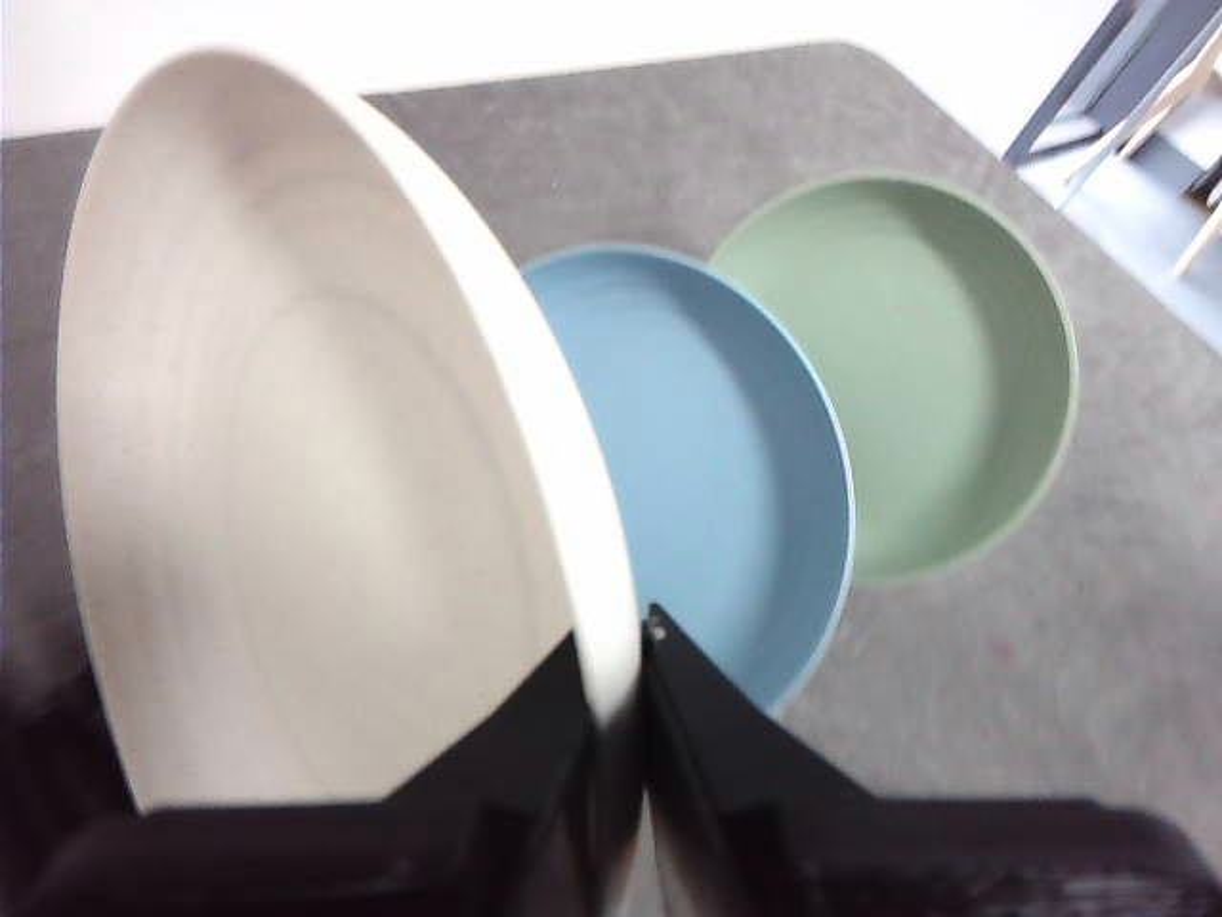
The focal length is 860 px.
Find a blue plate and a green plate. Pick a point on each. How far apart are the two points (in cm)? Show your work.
Blue plate: pixel (715, 421), depth ≈ 32.6 cm
Green plate: pixel (927, 316), depth ≈ 41.2 cm
Difference in the image plane ≈ 12.1 cm
Depth difference = 41.2 - 32.6 = 8.6 cm
Total distance = √(difference in the image plane² + depth difference²) = √(12.1² + 8.6²) = 14.8 cm
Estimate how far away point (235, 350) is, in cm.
20.0
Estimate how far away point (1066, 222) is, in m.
0.81
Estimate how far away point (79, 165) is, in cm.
48.2
